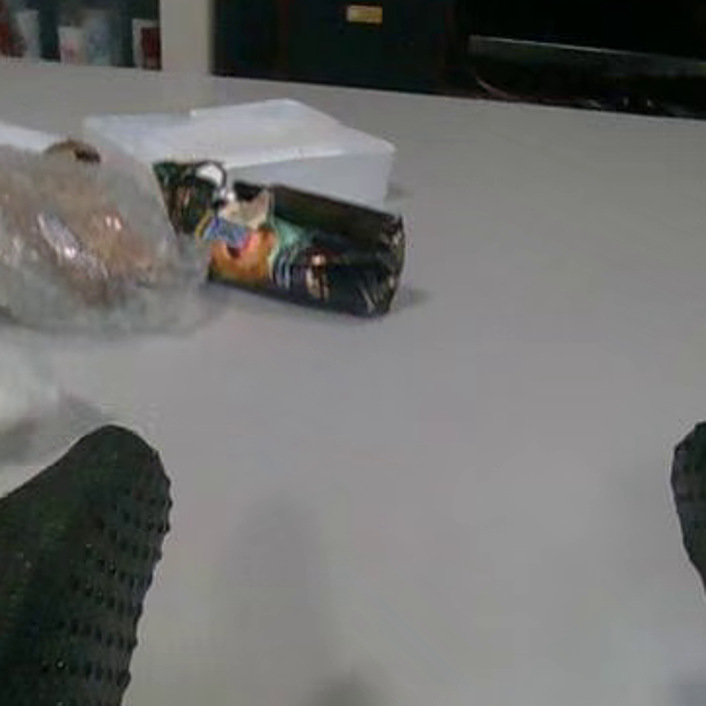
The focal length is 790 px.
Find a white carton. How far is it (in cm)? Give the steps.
Location: (283, 141)
Edges: (125, 115), (390, 164)
Apparent span = √((390 - 125)² + (164 - 115)²) = 269 px
Physical span ≈ 15.4 cm
Depth = focal length × physical span / apparent span = 790 × 15.4 / 269 = 45.2 cm
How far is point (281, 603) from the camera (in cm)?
19.9
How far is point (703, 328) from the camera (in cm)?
35.2
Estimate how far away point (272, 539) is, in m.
0.218
